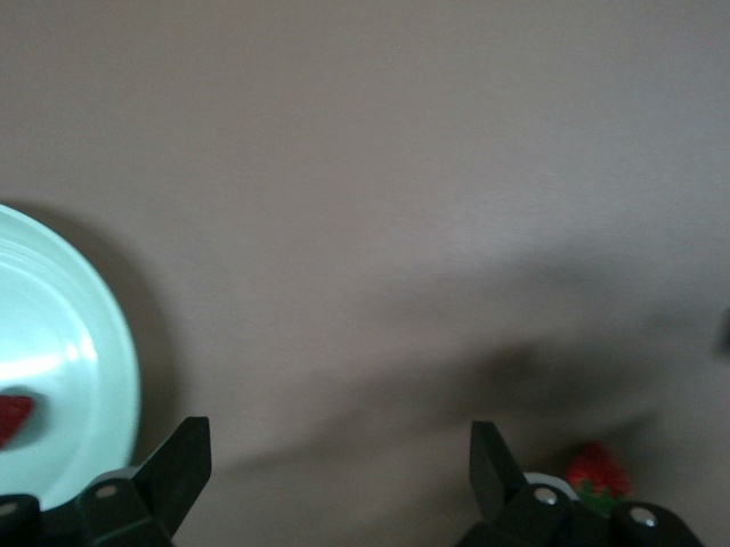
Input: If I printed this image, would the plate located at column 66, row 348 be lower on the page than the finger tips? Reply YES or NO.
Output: NO.
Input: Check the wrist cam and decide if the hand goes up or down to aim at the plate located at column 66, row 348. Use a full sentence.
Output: Seen from the hand camera, aiming at the plate located at column 66, row 348 calls for a shift up.
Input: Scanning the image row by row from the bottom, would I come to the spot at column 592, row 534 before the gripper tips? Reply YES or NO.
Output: YES.
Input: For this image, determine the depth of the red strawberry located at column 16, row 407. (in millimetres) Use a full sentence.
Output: The range from the camera to the red strawberry located at column 16, row 407 is 209 mm.
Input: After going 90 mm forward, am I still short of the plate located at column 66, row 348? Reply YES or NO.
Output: NO
